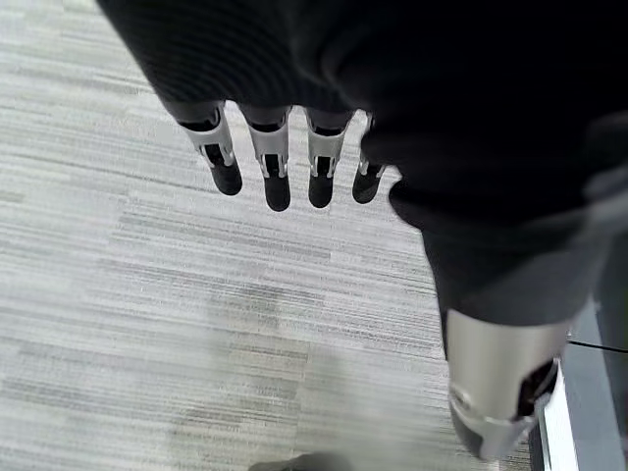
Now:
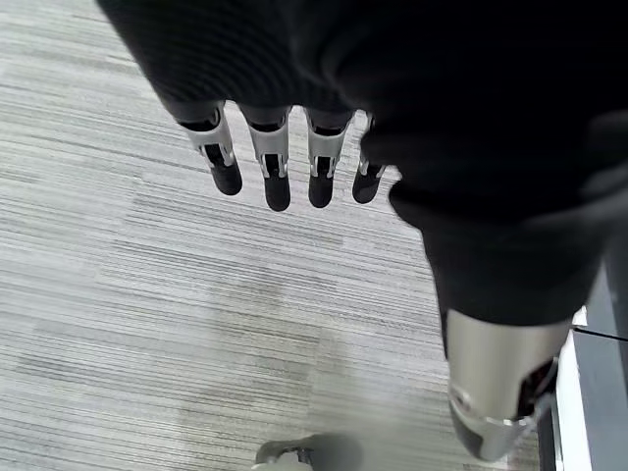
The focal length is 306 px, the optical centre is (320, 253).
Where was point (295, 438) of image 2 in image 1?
[284, 458]
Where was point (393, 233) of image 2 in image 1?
[381, 245]
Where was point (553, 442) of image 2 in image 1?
[542, 454]
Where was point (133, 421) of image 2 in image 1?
[119, 444]
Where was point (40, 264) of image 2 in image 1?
[24, 285]
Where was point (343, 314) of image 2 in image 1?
[332, 329]
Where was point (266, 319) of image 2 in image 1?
[254, 336]
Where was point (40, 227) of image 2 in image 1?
[25, 247]
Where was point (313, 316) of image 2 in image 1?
[301, 332]
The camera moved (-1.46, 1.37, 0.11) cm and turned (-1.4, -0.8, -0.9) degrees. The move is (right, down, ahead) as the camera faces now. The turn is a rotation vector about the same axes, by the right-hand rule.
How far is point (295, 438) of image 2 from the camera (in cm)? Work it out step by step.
Match in image 1: (284, 458)
Lens distortion: small
Without the rotation = (284, 458) rotated by (1.4, 0.8, 0.9) degrees = (286, 446)
Parallax in x = 286 - 295 = -9 px, too small to triangulate
Estimated depth ~ 46.3 cm
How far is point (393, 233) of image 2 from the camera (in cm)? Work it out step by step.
Match in image 1: (381, 245)
Lens distortion: small
Without the rotation = (381, 245) rotated by (1.4, 0.8, 0.9) degrees = (386, 238)
Parallax in x = 386 - 393 = -7 px, too small to triangulate
Estimated depth ~ 58.5 cm
